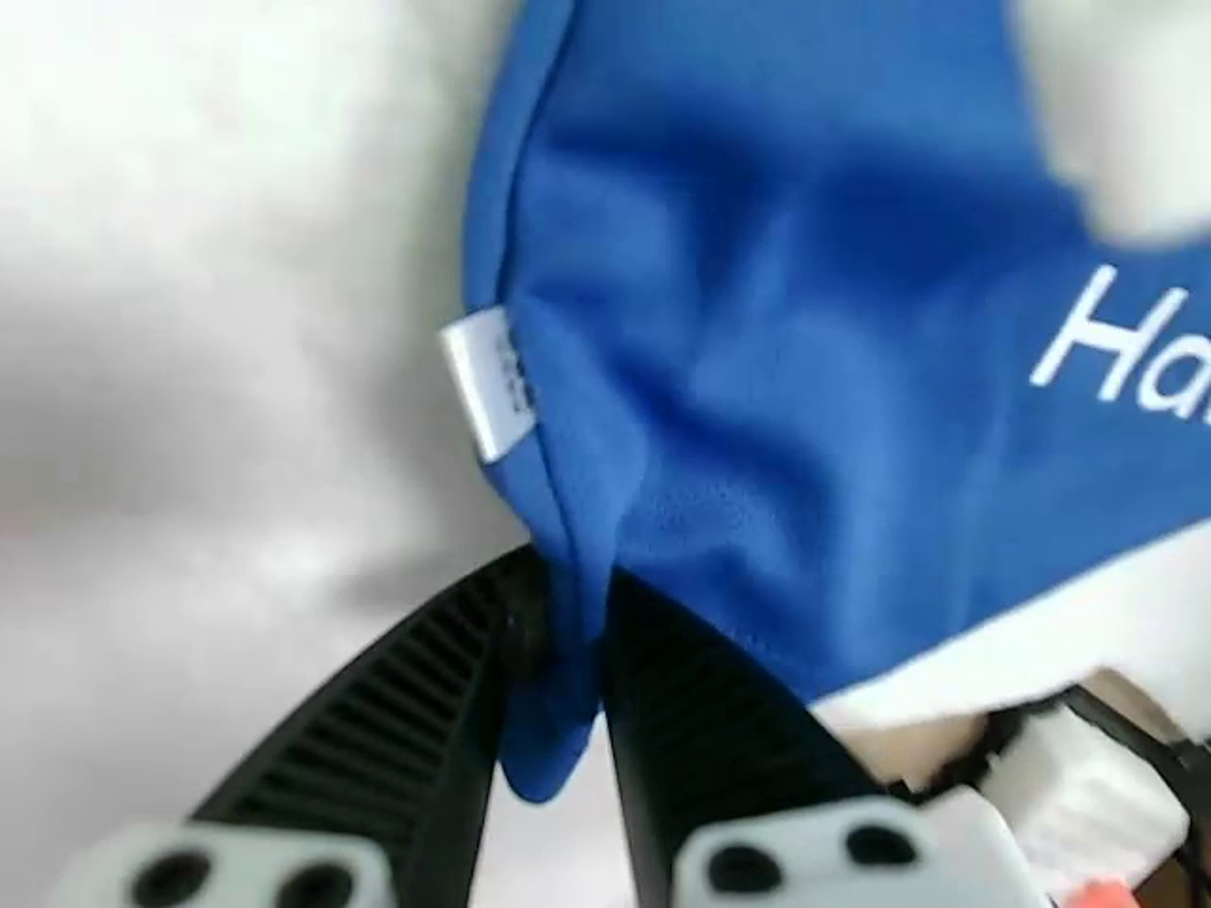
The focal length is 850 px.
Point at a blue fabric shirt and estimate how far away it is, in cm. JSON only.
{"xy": [856, 396], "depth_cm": 12.7}
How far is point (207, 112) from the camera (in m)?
0.098
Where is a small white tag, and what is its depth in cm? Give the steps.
Location: (477, 345)
Edges: (469, 317), (512, 446)
Size in the image = √((512 - 469)² + (446 - 317)²) = 136 px
Actual size ≈ 1.8 cm
Distance from the camera = focal length × actual size / size in the image = 850 × 1.8 / 136 = 11.2 cm
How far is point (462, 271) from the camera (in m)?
0.109
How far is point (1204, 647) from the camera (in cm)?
19.0
